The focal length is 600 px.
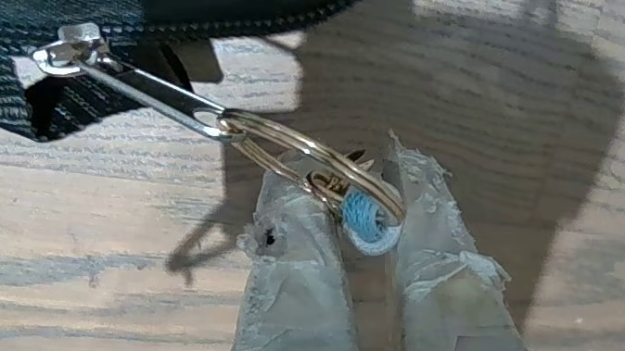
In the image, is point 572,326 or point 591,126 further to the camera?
point 572,326

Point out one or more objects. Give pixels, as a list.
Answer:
- zip slider (66,53)
- metal key ring (303,158)

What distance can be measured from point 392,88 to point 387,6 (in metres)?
0.036

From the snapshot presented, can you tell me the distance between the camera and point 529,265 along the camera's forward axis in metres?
0.317

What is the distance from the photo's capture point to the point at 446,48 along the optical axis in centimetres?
27.0

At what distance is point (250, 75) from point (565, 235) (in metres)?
0.183

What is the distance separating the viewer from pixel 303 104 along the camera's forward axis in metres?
0.272

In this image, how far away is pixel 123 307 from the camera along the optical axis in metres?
0.296

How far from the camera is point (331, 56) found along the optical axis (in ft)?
0.870

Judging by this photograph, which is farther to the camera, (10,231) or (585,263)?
(585,263)

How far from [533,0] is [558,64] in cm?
3.3

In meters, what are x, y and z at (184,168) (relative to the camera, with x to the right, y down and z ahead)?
(-0.060, -0.003, 0.275)

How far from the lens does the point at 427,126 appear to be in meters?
0.283

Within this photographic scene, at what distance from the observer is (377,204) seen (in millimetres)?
103

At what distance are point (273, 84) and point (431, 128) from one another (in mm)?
78

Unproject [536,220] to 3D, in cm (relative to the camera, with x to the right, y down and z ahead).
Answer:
(11.5, 2.4, 30.8)

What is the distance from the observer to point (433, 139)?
286mm
